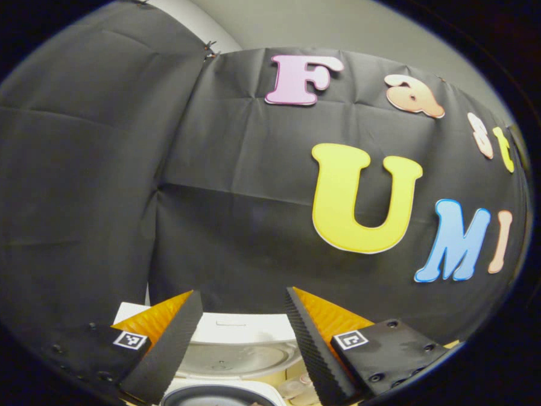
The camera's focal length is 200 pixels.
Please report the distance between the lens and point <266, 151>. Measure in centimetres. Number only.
60.4
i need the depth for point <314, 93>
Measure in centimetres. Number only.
59.9
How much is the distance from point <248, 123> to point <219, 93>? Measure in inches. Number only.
10.7
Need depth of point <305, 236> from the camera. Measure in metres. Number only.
0.554
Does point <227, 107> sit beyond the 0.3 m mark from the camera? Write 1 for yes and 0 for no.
1
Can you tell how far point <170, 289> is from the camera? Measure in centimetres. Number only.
59.2
